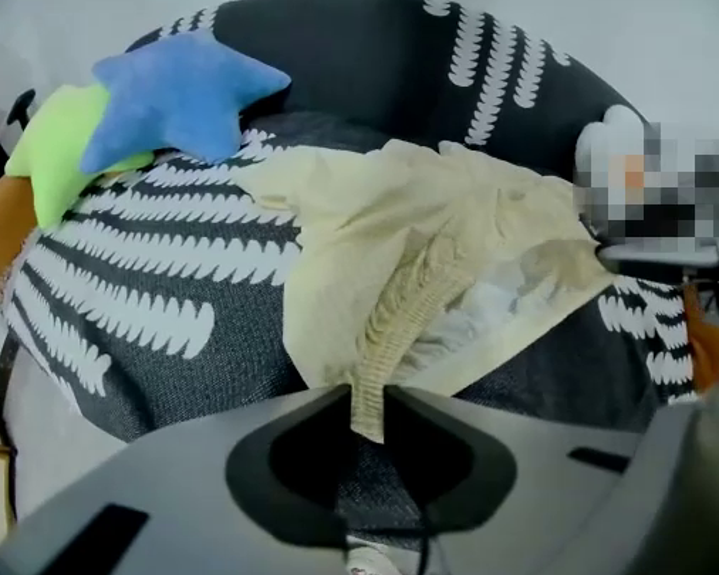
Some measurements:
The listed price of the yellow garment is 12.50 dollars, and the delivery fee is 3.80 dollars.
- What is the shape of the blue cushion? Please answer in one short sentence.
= The blue cushion is shaped like a star.
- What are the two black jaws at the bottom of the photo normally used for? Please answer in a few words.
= Gripping and holding objects
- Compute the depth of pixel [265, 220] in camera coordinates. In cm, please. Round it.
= 19
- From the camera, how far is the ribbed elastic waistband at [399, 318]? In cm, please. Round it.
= 14
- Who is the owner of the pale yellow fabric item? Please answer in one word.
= Unknown
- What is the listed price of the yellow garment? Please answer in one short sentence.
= The listed price of the yellow garment is 12.50 dollars.
